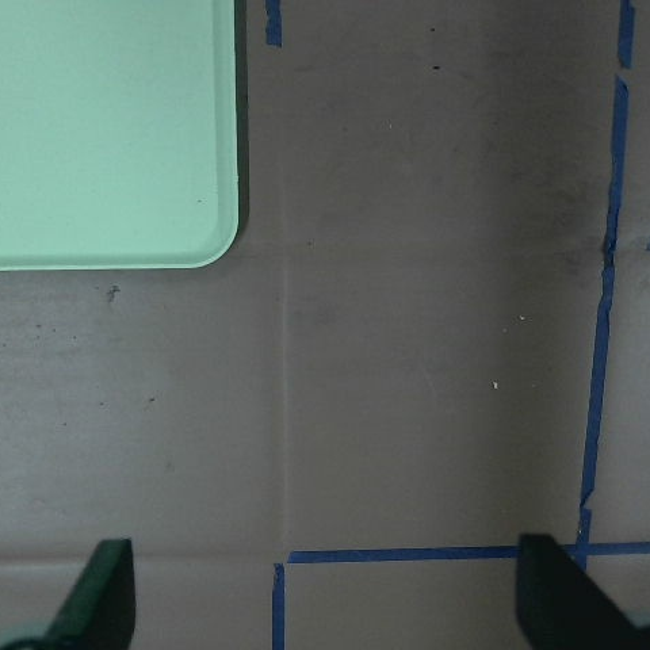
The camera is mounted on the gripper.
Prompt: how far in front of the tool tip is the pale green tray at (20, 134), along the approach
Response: 10.6 inches

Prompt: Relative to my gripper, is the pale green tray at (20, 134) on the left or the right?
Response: Left

